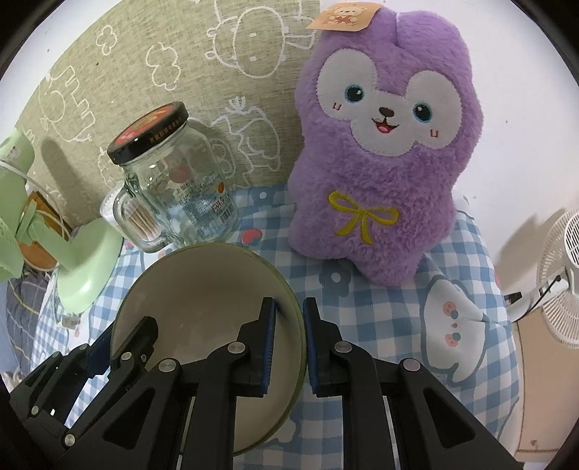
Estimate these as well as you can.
depth of the point at (244, 104) Roughly 17.4 cm.
depth of the yellow bow at pixel (361, 214) Roughly 13.0 cm.
depth of the bowl at pixel (203, 292) Roughly 15.2 cm.
depth of the point at (401, 184) Roughly 10.9 cm.
depth of the point at (222, 174) Roughly 18.8 cm.
